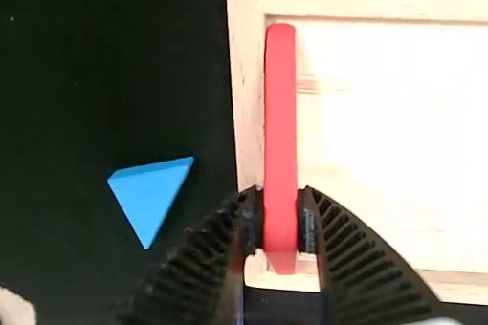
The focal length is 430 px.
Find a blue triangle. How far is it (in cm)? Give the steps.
Position in the image: (145, 190)
Opposite edges: (112, 174), (171, 204)
Size in the image = √((171 - 112)² + (204 - 174)²) = 66 px
Real size ≈ 2.5 cm
Distance = focal length · real size / size in the image = 430 · 2.5 / 66 = 16.3 cm
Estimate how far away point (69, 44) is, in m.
0.146
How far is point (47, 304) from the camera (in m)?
0.210
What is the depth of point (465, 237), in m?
0.177
